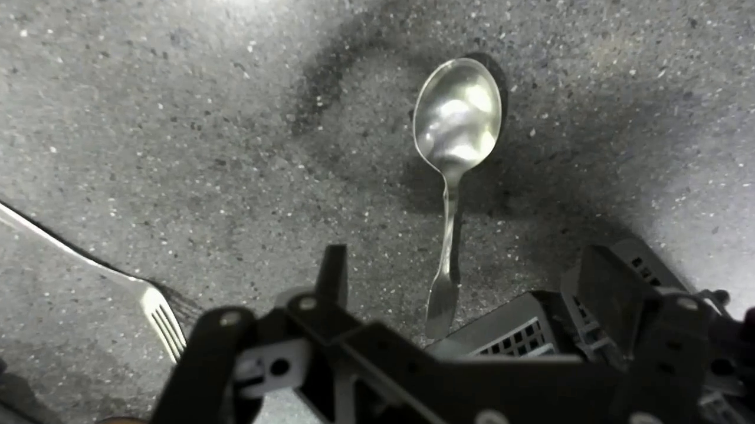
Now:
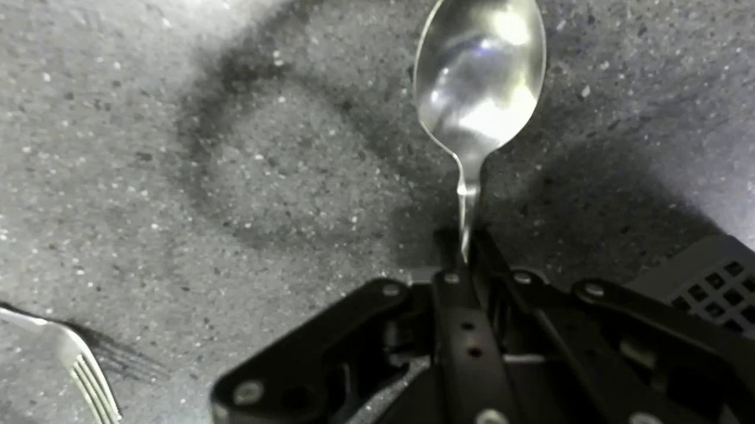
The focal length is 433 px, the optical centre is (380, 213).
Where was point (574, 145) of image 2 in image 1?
[525, 168]
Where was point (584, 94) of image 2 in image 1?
[531, 134]
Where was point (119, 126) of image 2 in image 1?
[205, 141]
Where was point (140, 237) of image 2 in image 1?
[211, 219]
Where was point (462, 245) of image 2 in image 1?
[445, 236]
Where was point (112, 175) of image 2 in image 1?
[197, 174]
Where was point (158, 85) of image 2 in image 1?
[236, 115]
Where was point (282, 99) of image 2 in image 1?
[320, 128]
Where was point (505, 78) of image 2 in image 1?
[475, 127]
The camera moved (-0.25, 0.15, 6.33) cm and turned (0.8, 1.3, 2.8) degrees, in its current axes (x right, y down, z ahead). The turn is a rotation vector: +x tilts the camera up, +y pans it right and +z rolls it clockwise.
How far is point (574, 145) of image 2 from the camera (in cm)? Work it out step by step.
In image 1: (525, 168)
Lens distortion: small
With the camera's turn undone = (525, 168) rotated by (-0.8, -1.3, -2.8) degrees = (512, 168)
Disparity in x = 512 - 574 = -62 px
Pixels from centre = 512 - 380 = 132 px
Depth = (focal length * move right - pixels from centre * move ahead) / disparity = (433 * (-0.25) - 132 * 6.33) / (-62) = (-108.25 - 835.56) / (-62) = -943.81 / (-62) = 15.2 cm
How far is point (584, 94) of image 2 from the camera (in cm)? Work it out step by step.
In image 1: (531, 134)
Lens distortion: small
With the camera's turn undone = (531, 134) rotated by (-0.8, -1.3, -2.8) degrees = (516, 134)
Disparity in x = 516 - 584 = -68 px
Pixels from centre = 516 - 380 = 136 px
Depth = (focal length * move right - pixels from centre * move ahead) / disparity = (433 * (-0.25) - 136 * 6.33) / (-68) = (-108.25 - 860.88) / (-68) = -969.13 / (-68) = 14.3 cm
